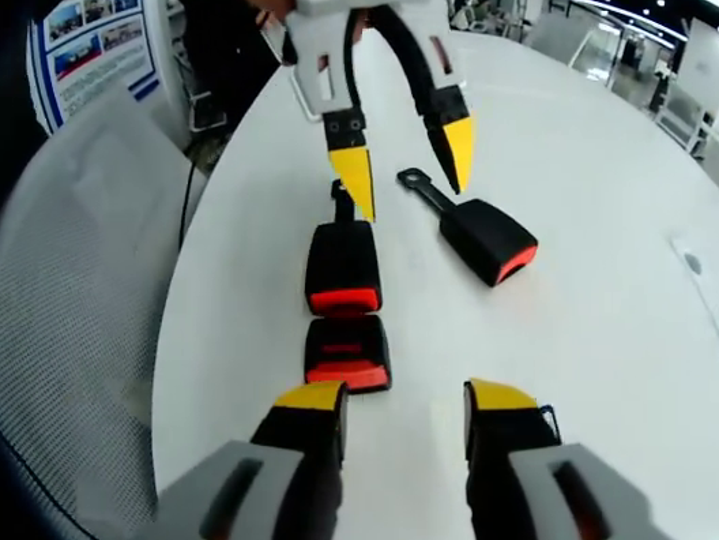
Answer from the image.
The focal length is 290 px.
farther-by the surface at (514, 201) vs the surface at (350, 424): 10.1 centimeters
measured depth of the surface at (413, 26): 11.7 centimeters
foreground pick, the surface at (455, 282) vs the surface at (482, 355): The surface at (482, 355)
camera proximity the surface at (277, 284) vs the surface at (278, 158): The surface at (277, 284)
